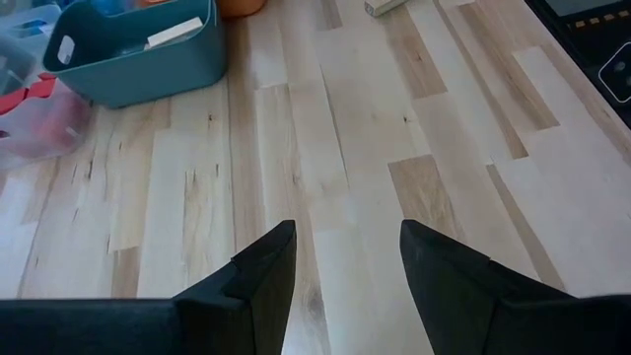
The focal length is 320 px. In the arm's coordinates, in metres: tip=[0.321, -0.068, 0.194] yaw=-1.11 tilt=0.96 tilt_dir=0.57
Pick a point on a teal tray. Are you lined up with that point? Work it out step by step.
Teal tray: at (123, 75)
Going straight down, the gripper lands at: (370, 331)
Error right in the picture ≈ -0.258 m
Error up in the picture ≈ 0.268 m
Picture right, in the arm's axes = (cos(yaw), sin(yaw)) = (cos(-1.11), sin(-1.11)) = (0.445, -0.896)
Picture up, in the arm's axes = (-sin(yaw), cos(yaw)) = (0.896, 0.445)
Move = error right × picture right + error up × picture up = -0.258 × (0.445, -0.896) + 0.268 × (0.896, 0.445) = (0.125, 0.350) m
New position = tip + move = (0.321, -0.068) + (0.125, 0.350) = (0.446, 0.282) m
Length of the move = √(0.125² + 0.350²) = 0.372 m
Lined up (within 0.02 m)? 0.372 ≥ 0.02, so no
